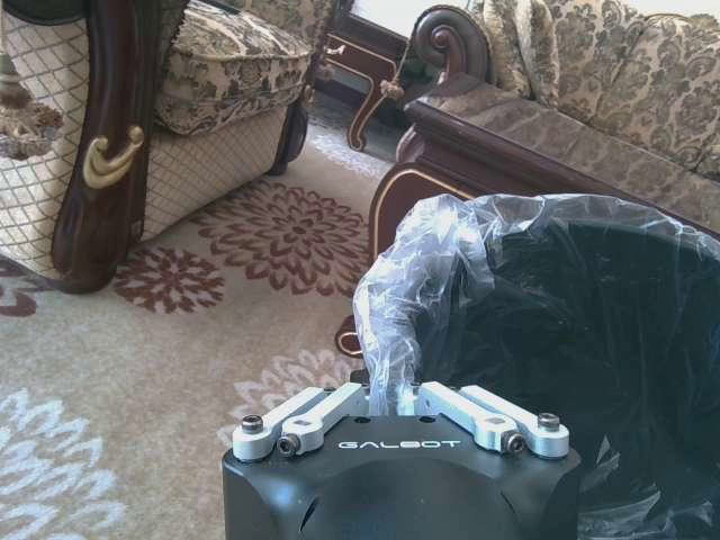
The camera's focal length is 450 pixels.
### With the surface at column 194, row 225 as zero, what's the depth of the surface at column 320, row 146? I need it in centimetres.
79

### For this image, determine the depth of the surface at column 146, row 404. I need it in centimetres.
67

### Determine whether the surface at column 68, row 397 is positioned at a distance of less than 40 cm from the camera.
no

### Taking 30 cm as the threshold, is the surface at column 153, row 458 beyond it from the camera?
yes

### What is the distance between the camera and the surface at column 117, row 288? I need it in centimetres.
84

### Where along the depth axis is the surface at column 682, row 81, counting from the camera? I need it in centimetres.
198

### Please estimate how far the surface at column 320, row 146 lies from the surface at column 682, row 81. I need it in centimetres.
166

